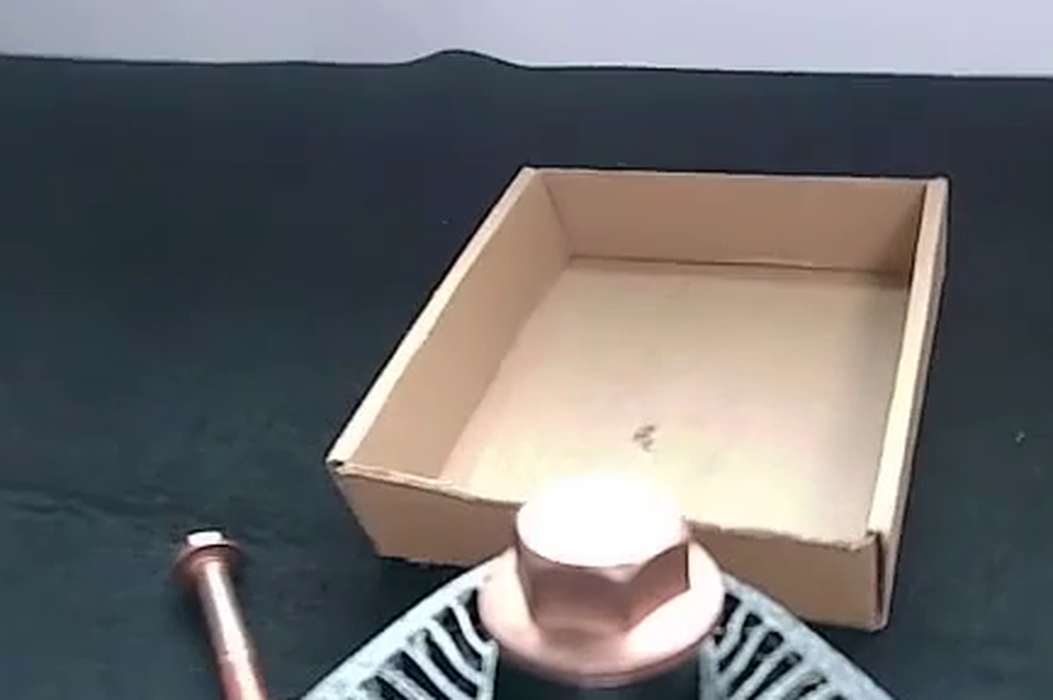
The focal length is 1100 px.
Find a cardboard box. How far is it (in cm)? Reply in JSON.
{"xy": [713, 336], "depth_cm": 38.8}
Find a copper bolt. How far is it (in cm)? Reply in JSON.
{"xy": [210, 557], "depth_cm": 33.4}
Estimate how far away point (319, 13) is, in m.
0.567
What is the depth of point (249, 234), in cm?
49.2
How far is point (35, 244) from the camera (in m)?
0.519
